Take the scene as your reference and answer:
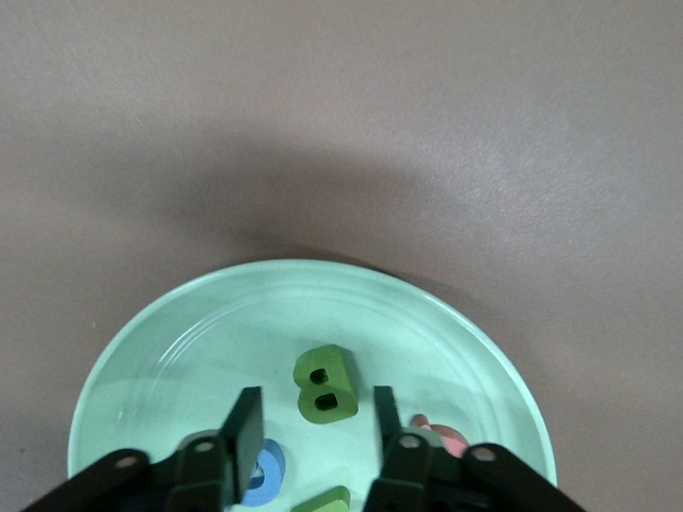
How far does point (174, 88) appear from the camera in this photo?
16.8 cm

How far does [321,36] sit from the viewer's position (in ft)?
0.524

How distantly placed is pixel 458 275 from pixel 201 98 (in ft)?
0.420

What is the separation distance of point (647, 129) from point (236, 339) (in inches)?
7.23

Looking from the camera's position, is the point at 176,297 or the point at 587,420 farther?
the point at 587,420

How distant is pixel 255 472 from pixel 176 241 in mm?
111

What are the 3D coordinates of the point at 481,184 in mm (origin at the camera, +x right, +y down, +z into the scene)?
(55, -29, 164)

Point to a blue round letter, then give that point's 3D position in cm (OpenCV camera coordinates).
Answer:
[264, 477], at (-3.6, 9.9, 18.5)

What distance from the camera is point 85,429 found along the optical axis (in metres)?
0.171

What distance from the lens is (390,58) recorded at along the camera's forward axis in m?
0.159

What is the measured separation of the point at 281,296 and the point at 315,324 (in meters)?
0.019

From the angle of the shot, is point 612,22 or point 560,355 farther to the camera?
point 560,355

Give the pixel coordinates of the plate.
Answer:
[181,340]

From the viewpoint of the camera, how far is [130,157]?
174mm

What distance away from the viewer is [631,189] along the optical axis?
16.0cm

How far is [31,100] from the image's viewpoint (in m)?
0.173

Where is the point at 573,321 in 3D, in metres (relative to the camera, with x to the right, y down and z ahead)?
(0.095, 0.027, 0.170)

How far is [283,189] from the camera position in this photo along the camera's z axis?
17.1 centimetres

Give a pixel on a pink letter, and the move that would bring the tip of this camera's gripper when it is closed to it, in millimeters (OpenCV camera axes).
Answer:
(456,443), offset (59, 20, 12)
